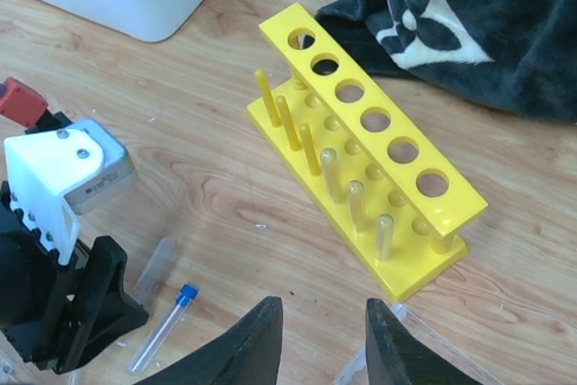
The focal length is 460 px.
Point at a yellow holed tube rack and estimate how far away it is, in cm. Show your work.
Pixel: (410, 228)
Opposite edges: (261, 23), (449, 266)
Size in pixels = √((449 − 261)² + (266 − 23)²) = 307 px
Physical size ≈ 24.6 cm
Distance = focal length × physical size / size in pixels = 460 × 24.6 / 307 = 36.9 cm
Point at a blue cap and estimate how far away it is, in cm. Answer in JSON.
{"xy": [188, 293], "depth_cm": 38.7}
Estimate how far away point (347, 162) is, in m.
0.406
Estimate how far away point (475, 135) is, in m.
0.423
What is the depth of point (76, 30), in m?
0.502
